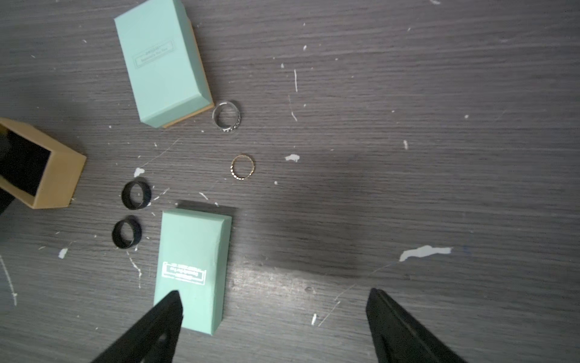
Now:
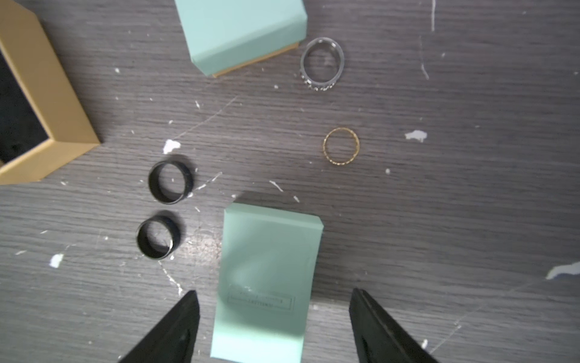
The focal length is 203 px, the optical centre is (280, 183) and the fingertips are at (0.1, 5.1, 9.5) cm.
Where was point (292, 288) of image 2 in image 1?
[203, 264]
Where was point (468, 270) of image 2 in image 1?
[340, 255]
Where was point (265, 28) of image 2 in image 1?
[179, 102]
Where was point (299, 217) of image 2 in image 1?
[211, 215]
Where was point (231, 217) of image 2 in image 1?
[165, 215]
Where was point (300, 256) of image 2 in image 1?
[208, 242]
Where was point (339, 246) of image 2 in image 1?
[247, 238]
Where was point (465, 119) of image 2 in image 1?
[323, 145]
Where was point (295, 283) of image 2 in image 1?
[205, 261]
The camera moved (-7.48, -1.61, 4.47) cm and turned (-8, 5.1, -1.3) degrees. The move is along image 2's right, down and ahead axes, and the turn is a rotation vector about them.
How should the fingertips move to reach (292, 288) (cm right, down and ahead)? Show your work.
In image 1: (203, 264)
Lens distortion: small
Corrected for the turn = (203, 264) rotated by (8, -5.1, 1.3) degrees = (184, 233)
Parallax in x = 184 - 292 = -108 px
Pixels from centre = 184 - 280 = -96 px
Depth = (focal length * move right - pixels from centre * move ahead) / parallax = (203 * (-7.48) - (-96) * 4.47) / (-108) = (-1518.44 - (-429.12)) / (-108) = -1089.32 / (-108) = 10.1 cm
Right of the camera ~ 0.6 cm
Down from the camera ~ 4.9 cm
Offset = (right, down, depth) - fingertips = (0.6, 4.9, 10.1) - (0.1, 5.1, 9.5) = (0.5, -0.2, 0.6) cm
Between the fingers? maybe
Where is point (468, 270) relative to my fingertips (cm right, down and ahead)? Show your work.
In image 1: (340, 255)
Lens distortion: small
Corrected for the turn = (340, 255) rotated by (8, -5.1, 1.3) degrees = (318, 224)
Parallax in x = 318 - 468 = -150 px
Pixels from centre = 318 - 280 = 38 px
Depth = (focal length * move right - pixels from centre * move ahead) / parallax = (203 * (-7.48) - 38 * 4.47) / (-150) = (-1518.44 - 169.86) / (-150) = -1688.3 / (-150) = 11.3 cm
Right of the camera ~ 10.5 cm
Down from the camera ~ 4.5 cm
Offset = (right, down, depth) - fingertips = (10.5, 4.5, 11.3) - (0.1, 5.1, 9.5) = (10.4, -0.6, 1.8) cm
Between the fingers? no
